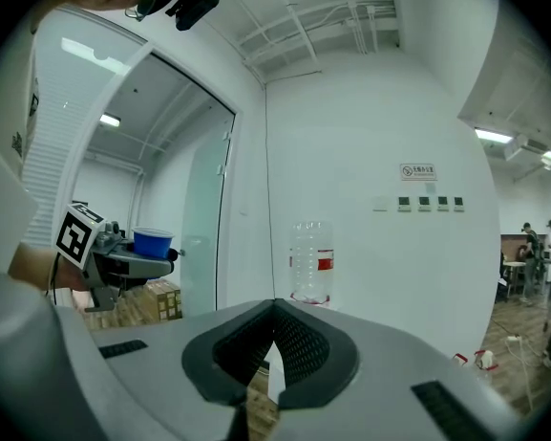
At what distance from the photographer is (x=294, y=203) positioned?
1.058 meters

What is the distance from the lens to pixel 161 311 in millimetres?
1351

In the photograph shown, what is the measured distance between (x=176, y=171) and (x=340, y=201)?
2.687 m

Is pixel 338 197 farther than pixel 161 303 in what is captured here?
No

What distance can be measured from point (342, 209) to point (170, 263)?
0.931 meters

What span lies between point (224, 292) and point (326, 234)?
833 millimetres

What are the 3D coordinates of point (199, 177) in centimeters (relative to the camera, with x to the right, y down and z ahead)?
(-79.6, -45.7, 138.5)

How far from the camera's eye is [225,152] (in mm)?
1088

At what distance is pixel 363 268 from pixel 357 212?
13.55 inches

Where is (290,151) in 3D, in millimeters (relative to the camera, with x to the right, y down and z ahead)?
(126, -569, 1136)

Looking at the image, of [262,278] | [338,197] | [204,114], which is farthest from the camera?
[204,114]

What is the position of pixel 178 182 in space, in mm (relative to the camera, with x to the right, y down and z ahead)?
(-1617, -654, 2111)

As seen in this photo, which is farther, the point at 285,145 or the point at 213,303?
the point at 285,145

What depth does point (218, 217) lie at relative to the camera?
100.4cm

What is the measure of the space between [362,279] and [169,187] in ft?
10.100

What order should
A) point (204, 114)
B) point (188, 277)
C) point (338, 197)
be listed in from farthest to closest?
point (204, 114) → point (188, 277) → point (338, 197)

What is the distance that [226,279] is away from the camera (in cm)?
100.0

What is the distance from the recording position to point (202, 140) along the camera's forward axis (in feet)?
6.342

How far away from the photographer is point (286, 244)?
1038 mm

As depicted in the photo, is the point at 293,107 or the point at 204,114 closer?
the point at 293,107

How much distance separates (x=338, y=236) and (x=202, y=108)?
2855 mm

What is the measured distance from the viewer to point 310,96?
1121 mm

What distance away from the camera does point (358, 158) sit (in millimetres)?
874
